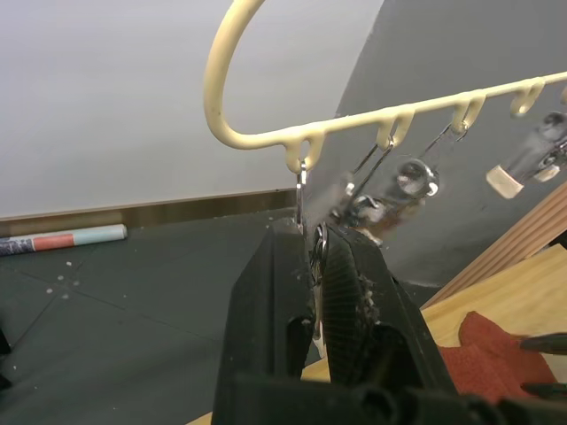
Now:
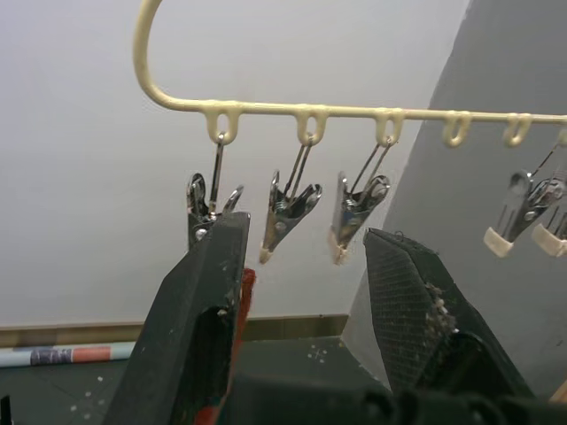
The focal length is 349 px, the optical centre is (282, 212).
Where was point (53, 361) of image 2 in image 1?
[14, 252]
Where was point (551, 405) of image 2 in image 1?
on the gripper
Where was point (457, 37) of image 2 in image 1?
out of view
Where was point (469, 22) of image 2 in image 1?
out of view
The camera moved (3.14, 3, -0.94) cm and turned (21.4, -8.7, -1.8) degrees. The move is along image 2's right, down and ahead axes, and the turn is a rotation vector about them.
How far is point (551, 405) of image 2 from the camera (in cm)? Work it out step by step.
In image 1: it moves with the camera, so can't triangulate
Estimated depth ≈ 4.8 cm
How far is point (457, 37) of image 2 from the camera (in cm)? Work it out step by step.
In image 1: out of view, so can't triangulate
Estimated depth ≈ 80.0 cm
